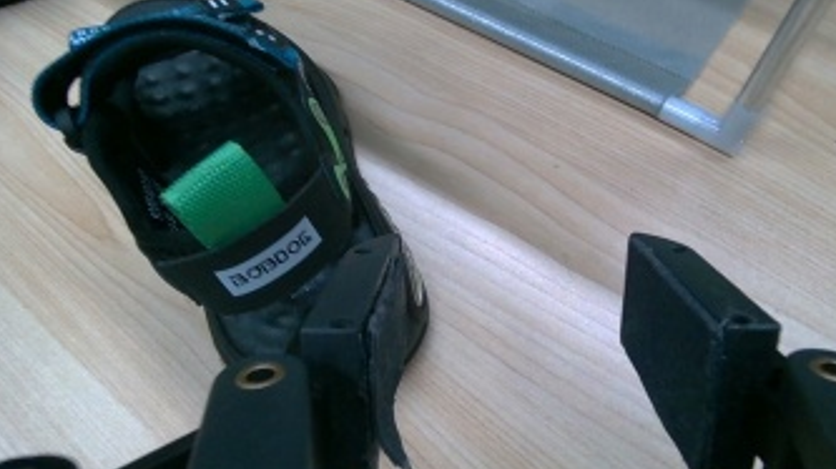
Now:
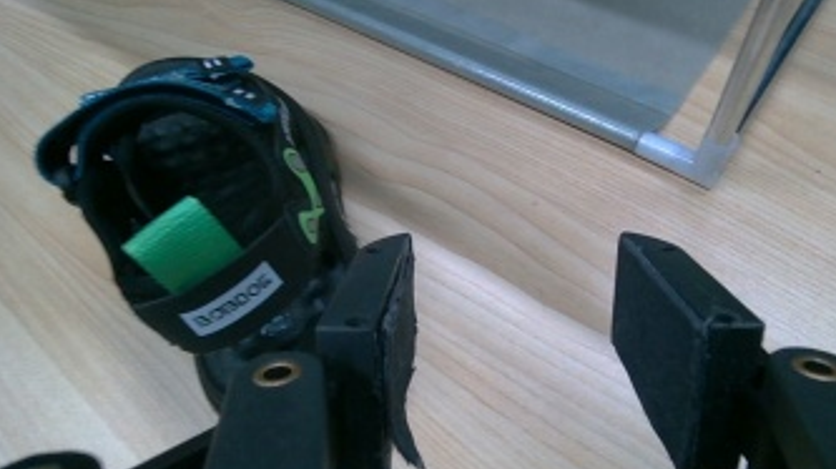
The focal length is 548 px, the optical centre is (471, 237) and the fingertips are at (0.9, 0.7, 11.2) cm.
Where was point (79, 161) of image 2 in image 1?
[81, 102]
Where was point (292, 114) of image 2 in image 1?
[304, 63]
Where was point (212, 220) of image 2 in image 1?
[256, 169]
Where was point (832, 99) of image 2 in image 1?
out of view
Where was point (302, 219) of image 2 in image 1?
[338, 173]
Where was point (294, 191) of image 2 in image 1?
[323, 144]
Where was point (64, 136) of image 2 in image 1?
[65, 73]
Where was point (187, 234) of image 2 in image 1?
[229, 183]
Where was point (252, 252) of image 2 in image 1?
[293, 206]
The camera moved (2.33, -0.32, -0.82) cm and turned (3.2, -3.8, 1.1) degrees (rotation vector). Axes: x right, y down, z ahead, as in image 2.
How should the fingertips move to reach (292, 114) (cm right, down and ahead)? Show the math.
In image 1: (304, 63)
Lens distortion: small
Corrected for the turn = (304, 63) rotated by (-3.2, 3.8, -1.1) degrees = (342, 102)
Shift in x = 342 − 292 = 50 px
Pixels from centre = 342 − 471 = -129 px
Depth = (focal length × move right − pixels from centre × move ahead) ÷ shift = (548 × 2.33 − (-129) × (-0.82)) ÷ 50 = (1276.84 − 105.78) ÷ 50 = 1171.06 ÷ 50 = 23.4 cm
Right of the camera = (x − centre x) × depth ÷ focal length = (292 − 471) × 23.4 ÷ 548 = -7.6 cm
Down from the camera = (y − centre y) × depth ÷ focal length = (114 − 237) × 23.4 ÷ 548 = -5.3 cm
From the fingertips = (right, down, depth) − fingertips = (-7.6, -5.3, 23.4) − (0.9, 0.7, 11.2) = (-8.5, -6.0, 12.2) cm
Would the fingertips close on that exact spot? no
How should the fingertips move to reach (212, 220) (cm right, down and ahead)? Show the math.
In image 1: (256, 169)
Lens distortion: small
Corrected for the turn = (256, 169) rotated by (-3.2, 3.8, -1.1) degrees = (297, 205)
Shift in x = 297 − 212 = 85 px
Pixels from centre = 297 − 471 = -174 px
Depth = (focal length × move right − pixels from centre × move ahead) ÷ shift = (548 × 2.33 − (-174) × (-0.82)) ÷ 85 = (1276.84 − 142.68) ÷ 85 = 1134.16 ÷ 85 = 13.3 cm
Right of the camera = (x − centre x) × depth ÷ focal length = (212 − 471) × 13.3 ÷ 548 = -6.3 cm
Down from the camera = (y − centre y) × depth ÷ focal length = (220 − 237) × 13.3 ÷ 548 = -0.4 cm
From the fingertips = (right, down, depth) − fingertips = (-6.3, -0.4, 13.3) − (0.9, 0.7, 11.2) = (-7.2, -1.1, 2.1) cm
Would the fingertips close on that exact spot? no
